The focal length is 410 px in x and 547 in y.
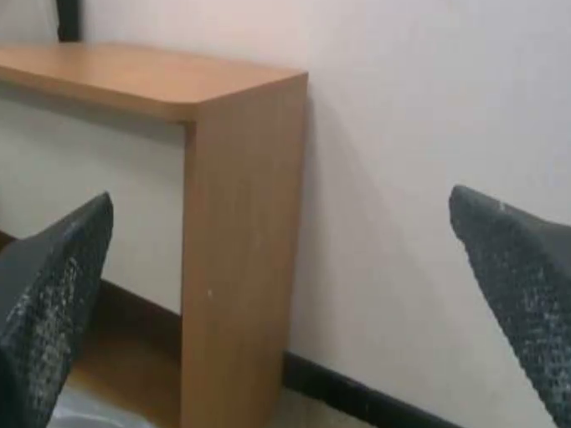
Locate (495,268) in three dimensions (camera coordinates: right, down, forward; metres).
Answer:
(0.054, 0.010, 0.110)

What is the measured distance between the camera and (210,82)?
0.447m

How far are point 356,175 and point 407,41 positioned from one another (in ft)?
0.542

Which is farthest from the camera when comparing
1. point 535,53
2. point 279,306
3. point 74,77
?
point 279,306

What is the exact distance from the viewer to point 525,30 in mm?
530

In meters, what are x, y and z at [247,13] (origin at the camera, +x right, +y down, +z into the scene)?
(-0.063, -0.245, 0.644)

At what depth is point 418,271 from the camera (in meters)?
0.651

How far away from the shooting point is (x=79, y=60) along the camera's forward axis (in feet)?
1.678

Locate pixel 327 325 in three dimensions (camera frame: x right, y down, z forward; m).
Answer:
(0.072, 0.147, 0.730)

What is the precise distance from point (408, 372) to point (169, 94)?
0.536 meters

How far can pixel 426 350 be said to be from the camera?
0.677 metres

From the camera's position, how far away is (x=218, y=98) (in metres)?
0.376

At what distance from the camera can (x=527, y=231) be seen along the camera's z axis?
99 mm

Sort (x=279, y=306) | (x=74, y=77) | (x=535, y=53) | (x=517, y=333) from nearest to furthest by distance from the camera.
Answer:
1. (x=517, y=333)
2. (x=74, y=77)
3. (x=535, y=53)
4. (x=279, y=306)

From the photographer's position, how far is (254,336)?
0.588 meters

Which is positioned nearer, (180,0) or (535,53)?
(535,53)

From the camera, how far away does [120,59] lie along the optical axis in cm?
54.7

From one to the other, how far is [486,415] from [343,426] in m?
0.223

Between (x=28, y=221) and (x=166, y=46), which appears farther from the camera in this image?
(x=166, y=46)

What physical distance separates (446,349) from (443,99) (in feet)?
0.965

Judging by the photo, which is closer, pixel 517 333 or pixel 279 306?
pixel 517 333

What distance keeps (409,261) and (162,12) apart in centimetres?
52.5

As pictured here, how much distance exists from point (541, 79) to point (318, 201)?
1.068ft
